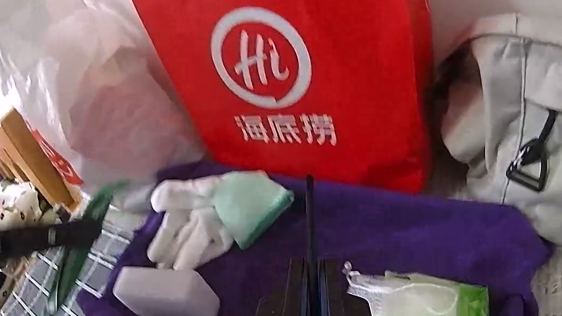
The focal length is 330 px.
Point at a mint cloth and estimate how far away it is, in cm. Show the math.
Pixel: (253, 210)
Edges: (222, 177), (271, 225)
Apparent size = sqrt((271 - 222)^2 + (225 - 177)^2) = 69 px
Physical size ≈ 6.6 cm
Depth = focal length * physical size / apparent size = 330 * 6.6 / 69 = 31.6 cm
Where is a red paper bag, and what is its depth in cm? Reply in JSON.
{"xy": [296, 43], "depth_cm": 21.6}
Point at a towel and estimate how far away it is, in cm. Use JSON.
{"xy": [414, 226], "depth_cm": 26.6}
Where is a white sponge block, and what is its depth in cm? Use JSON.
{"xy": [167, 293], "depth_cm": 22.4}
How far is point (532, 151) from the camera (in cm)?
20.5
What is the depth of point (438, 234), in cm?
25.6
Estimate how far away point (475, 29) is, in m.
0.203
